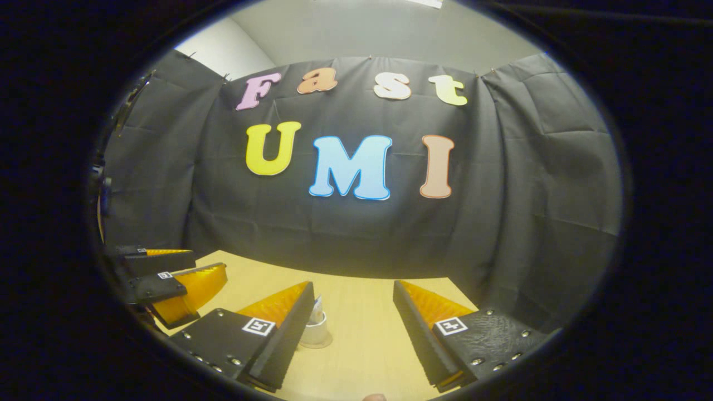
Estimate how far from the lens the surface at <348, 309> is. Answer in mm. 439 mm.
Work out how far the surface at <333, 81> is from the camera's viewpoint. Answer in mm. 732 mm.
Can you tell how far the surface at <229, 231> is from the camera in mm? 769 mm.
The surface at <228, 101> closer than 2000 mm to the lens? Yes.
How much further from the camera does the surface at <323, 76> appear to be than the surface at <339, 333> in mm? 412 mm.
